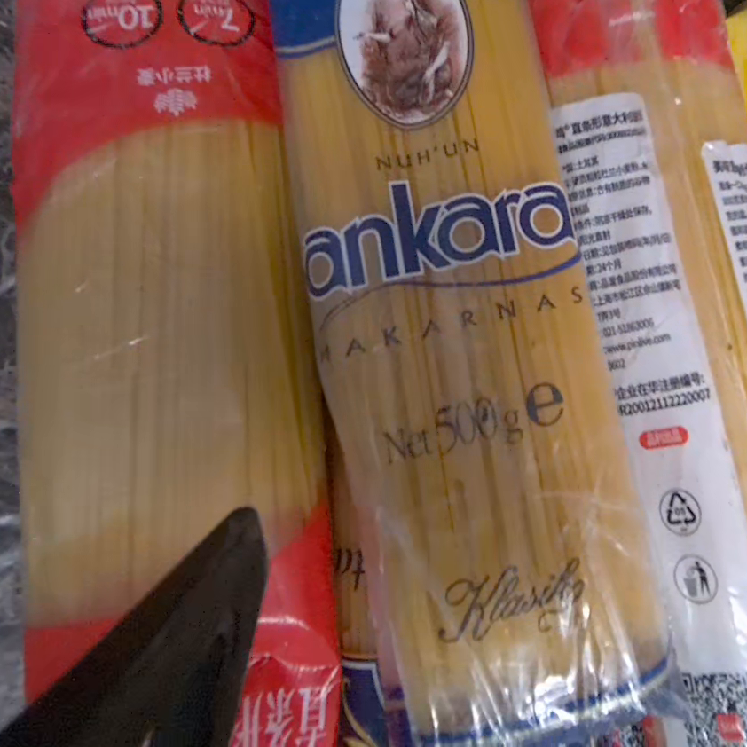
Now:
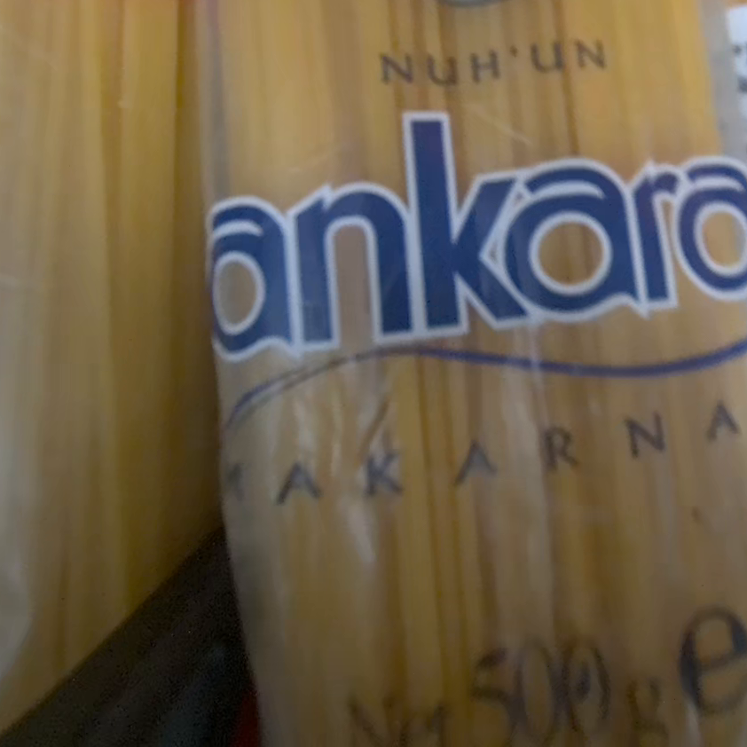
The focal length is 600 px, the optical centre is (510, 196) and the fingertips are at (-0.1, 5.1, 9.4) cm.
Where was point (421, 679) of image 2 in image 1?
[415, 420]
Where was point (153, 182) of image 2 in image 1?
[272, 227]
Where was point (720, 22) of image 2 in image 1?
[553, 116]
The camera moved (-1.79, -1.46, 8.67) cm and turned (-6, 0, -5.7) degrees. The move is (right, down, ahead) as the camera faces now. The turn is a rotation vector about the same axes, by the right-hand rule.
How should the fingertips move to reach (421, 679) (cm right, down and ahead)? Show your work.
In image 1: (415, 420)
Lens distortion: small
With the camera's turn undone = (415, 420) rotated by (6, 0, 5.7) degrees = (400, 341)
Parallax in y = 341 - 679 = -338 px
Pixels from centre = 341 - 196 = 145 px
Depth = (focal length * move down - pixels from centre * move ahead) / parallax = (600 * (-1.46) - 145 * 8.67) / (-338) = (-876 - 1257.15) / (-338) = -2133.15 / (-338) = 6.3 cm
Right of the camera ≈ -0.9 cm
Down from the camera ≈ 4.8 cm
Offset = (right, down, depth) - fingertips = (-0.9, 4.8, 6.3) - (-0.1, 5.1, 9.4) = (-0.8, -0.3, -3.1) cm
If I closed now, would that point be between the fingertips? maybe
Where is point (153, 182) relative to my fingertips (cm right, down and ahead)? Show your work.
In image 1: (272, 227)
Lens distortion: small
With the camera's turn undone = (272, 227) rotated by (6, 0, 5.7) degrees = (273, 140)
Parallax in x = 273 - 153 = 120 px
Pixels from centre = 273 - 510 = -237 px
Depth = (focal length * move right - pixels from centre * move ahead) / parallax = (600 * (-1.79) - (-237) * 8.67) / 120 = (-1074 - (-2054.79)) / 120 = 980.79 / 120 = 8.2 cm
Right of the camera = (x - centre x) * depth / focal length = (153 - 510) * 8.2 / 600 = -4.9 cm
Down from the camera = (y - centre y) * depth / focal length = (182 - 196) * 8.2 / 600 = -0.2 cm
Offset = (right, down, depth) - fingertips = (-4.9, -0.2, 8.2) - (-0.1, 5.1, 9.4) = (-4.8, -5.3, -1.2) cm
If I closed now, would that point be between the fingertips? no
